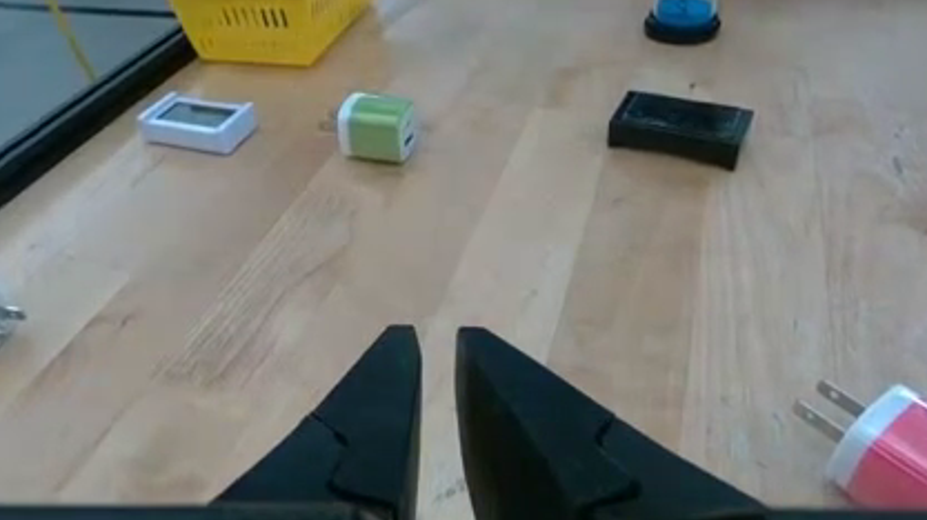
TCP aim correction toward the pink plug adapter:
right 13.4 cm; down 6.6 cm
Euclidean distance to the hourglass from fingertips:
41.1 cm
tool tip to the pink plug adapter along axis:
5.9 cm
